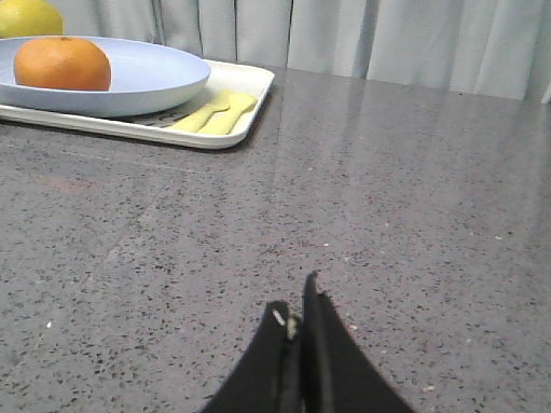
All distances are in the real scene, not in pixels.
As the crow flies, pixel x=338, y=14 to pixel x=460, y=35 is 17 cm.
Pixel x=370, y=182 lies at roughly 41 cm from the camera.
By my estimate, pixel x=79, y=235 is 30 cm from the camera.
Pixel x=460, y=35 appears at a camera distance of 70 cm.
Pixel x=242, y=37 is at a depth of 73 cm.
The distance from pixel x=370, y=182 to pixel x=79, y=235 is 21 cm.
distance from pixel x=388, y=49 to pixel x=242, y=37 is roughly 20 cm
